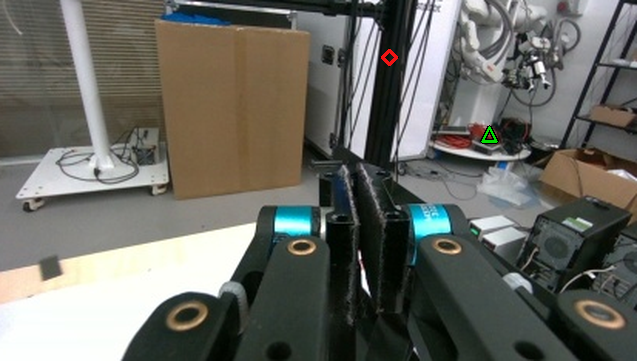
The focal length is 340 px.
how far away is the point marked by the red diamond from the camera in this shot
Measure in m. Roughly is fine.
~1.2 m
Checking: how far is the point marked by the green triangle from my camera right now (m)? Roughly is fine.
~2.6 m
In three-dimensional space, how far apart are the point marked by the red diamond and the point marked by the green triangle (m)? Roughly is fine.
~1.8 m
